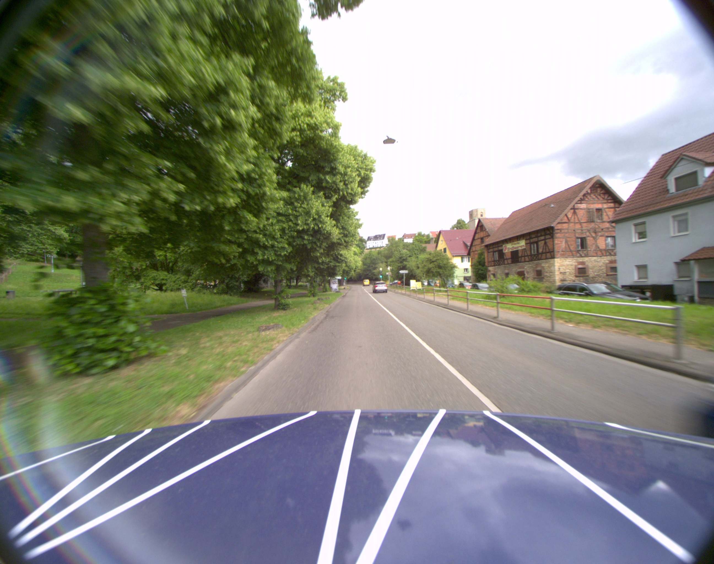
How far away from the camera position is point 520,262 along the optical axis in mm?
30098

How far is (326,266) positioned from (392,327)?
1789 centimetres

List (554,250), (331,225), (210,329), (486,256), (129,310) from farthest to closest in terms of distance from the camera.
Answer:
(486,256)
(554,250)
(331,225)
(210,329)
(129,310)

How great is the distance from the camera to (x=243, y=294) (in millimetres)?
28080

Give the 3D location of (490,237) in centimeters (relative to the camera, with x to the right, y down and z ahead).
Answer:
(1951, -701, 3699)

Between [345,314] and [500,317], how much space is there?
7169 millimetres

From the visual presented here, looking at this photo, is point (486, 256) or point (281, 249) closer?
point (281, 249)

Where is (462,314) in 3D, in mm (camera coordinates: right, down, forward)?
(4836, 1379, 11654)

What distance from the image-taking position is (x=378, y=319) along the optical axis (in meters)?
11.4

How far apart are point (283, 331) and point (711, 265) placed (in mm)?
22594

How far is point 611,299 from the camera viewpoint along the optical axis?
401 inches

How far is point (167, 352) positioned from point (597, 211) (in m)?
36.0

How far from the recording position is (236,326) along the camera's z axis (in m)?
9.71

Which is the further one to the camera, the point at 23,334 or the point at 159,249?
the point at 23,334

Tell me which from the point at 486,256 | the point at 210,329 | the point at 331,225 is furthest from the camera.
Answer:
the point at 486,256

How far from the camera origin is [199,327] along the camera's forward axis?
9922 mm

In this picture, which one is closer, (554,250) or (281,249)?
(281,249)

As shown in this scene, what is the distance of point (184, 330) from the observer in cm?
922

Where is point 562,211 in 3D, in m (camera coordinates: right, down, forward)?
(20.61, -7.43, 25.37)

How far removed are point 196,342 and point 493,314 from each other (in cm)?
1124

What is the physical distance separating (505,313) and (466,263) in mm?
52341

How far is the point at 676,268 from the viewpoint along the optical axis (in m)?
15.5

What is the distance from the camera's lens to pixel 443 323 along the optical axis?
990cm
